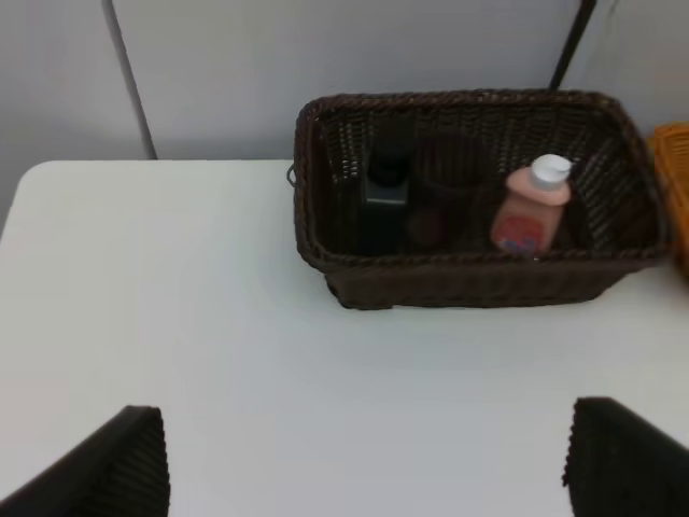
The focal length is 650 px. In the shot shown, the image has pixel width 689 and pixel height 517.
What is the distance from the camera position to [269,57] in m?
0.62

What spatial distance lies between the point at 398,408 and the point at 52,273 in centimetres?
32.7

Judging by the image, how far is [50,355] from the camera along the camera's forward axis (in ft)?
1.78

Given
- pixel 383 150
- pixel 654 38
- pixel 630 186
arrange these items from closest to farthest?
pixel 383 150, pixel 630 186, pixel 654 38

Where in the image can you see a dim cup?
[441, 200]

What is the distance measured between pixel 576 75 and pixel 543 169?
19.2cm

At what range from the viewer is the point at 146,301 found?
57.3cm

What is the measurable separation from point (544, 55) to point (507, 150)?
9.3cm

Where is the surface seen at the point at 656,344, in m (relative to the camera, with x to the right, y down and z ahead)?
(0.265, 0.075, 0.561)

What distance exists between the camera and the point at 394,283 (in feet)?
1.72

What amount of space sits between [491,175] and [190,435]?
375mm

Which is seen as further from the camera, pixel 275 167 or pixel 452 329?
pixel 275 167

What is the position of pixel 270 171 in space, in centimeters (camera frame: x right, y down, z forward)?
(-7.4, -8.4, 66.0)

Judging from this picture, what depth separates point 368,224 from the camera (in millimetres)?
521

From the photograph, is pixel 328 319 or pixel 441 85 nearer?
pixel 328 319

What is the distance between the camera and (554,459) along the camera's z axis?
0.50 meters

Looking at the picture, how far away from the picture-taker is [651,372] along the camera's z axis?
1.794 ft

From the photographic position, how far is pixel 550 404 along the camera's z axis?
52.9 cm
